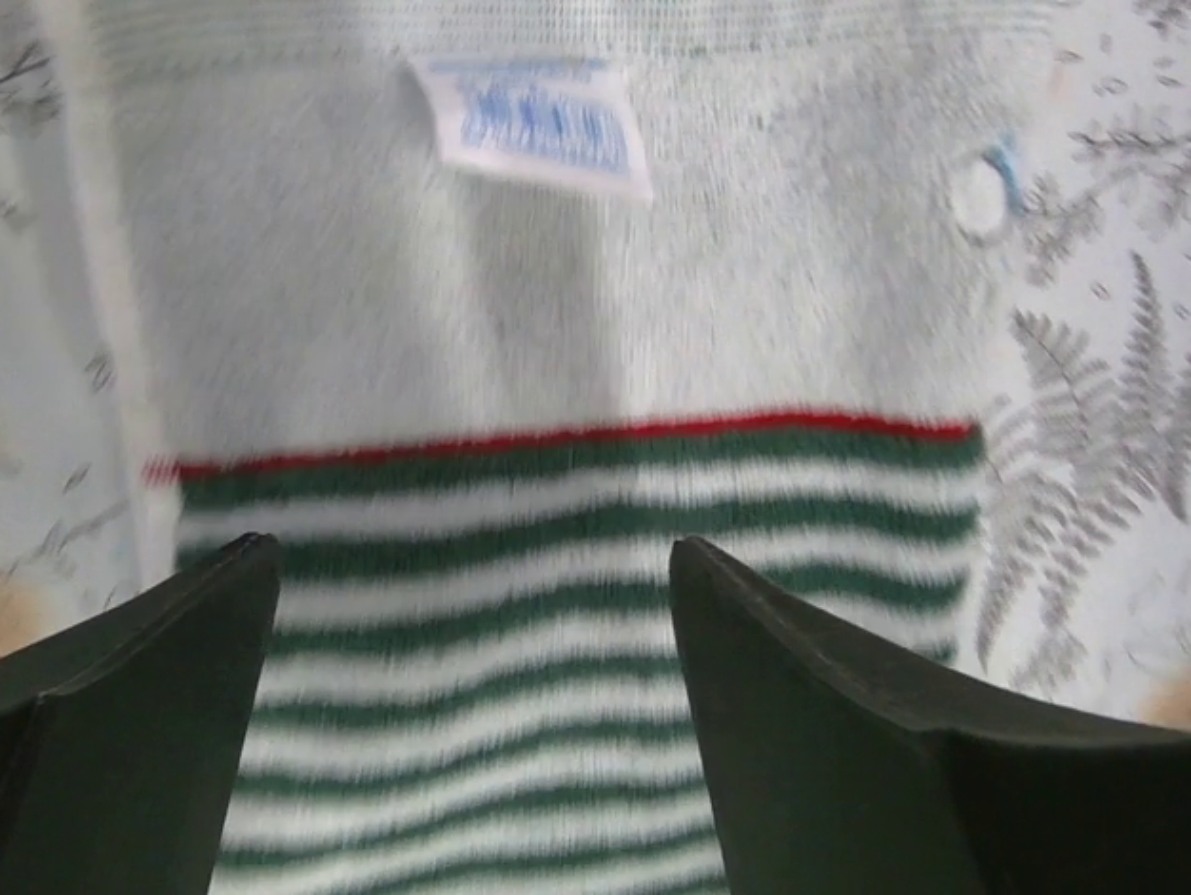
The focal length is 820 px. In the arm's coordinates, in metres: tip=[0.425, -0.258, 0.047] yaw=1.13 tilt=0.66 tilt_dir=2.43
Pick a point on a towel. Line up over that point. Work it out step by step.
Towel: pixel (486, 379)
Going straight down, the gripper lands at: (442, 493)
Gap right in the image ≈ 0.010 m
Gap up in the image ≈ 0.025 m
Image right, in the arm's axes = (cos(yaw), sin(yaw)) = (cos(1.13), sin(1.13)) = (0.427, 0.904)
Image up, in the arm's axes = (-sin(yaw), cos(yaw)) = (-0.904, 0.427)
Move = gap right × image right + gap up × image up = 0.010 × (0.427, 0.904) + 0.025 × (-0.904, 0.427) = (-0.018, 0.020) m
Target = tip + move = (0.425, -0.258) + (-0.018, 0.020) = (0.407, -0.238) m
Distance to move = √((-0.018)² + 0.020²) = 0.027 m
Already lined up (within 0.02 m)? 0.027 ≥ 0.02, so no
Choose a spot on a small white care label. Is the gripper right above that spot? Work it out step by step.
Small white care label: pixel (535, 124)
Going straight down, the gripper lands at: (442, 493)
Gap right in the image ≈ 0.021 m
Gap up in the image ≈ 0.078 m
Image right, in the arm's axes = (cos(yaw), sin(yaw)) = (cos(1.13), sin(1.13)) = (0.427, 0.904)
Image up, in the arm's axes = (-sin(yaw), cos(yaw)) = (-0.904, 0.427)
Move = gap right × image right + gap up × image up = 0.021 × (0.427, 0.904) + 0.078 × (-0.904, 0.427) = (-0.062, 0.052) m
Target = tip + move = (0.425, -0.258) + (-0.062, 0.052) = (0.363, -0.206) m
Distance to move = √((-0.062)² + 0.052²) = 0.081 m
Lined up (within 0.02 m)? 0.081 ≥ 0.02, so no
